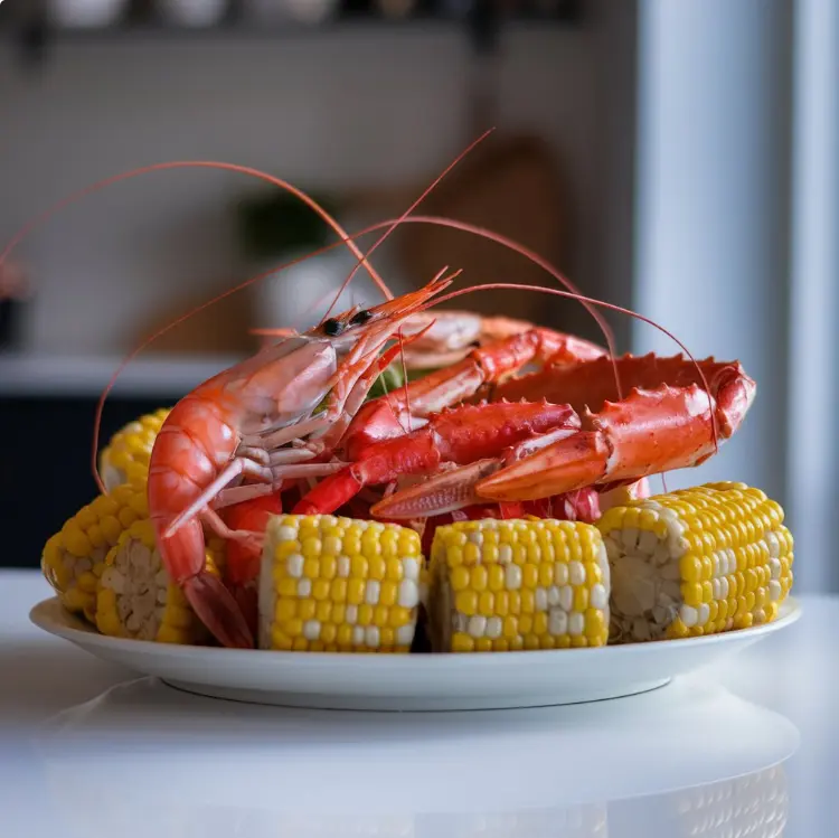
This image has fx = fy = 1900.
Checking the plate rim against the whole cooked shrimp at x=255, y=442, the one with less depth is the plate rim.
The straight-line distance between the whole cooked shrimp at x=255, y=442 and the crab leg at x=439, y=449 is 7.1 centimetres.
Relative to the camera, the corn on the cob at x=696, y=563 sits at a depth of 65.0 centimetres.
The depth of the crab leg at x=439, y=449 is 73.5 centimetres.
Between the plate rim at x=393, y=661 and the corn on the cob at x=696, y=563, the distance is 11.6 centimetres.
